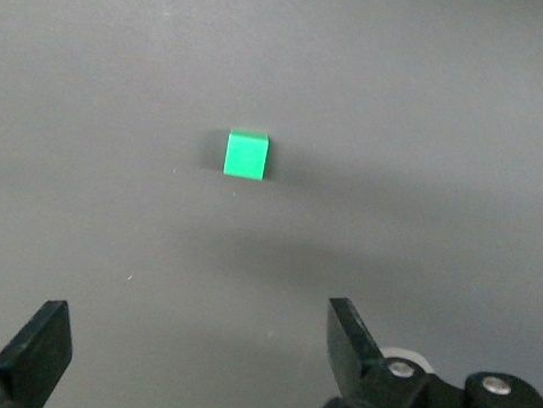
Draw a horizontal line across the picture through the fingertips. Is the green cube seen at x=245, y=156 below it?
no
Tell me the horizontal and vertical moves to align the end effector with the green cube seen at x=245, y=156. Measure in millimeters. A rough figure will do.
right by 26 mm and up by 45 mm
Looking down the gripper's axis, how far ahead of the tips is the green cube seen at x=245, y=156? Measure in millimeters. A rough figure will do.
238 mm
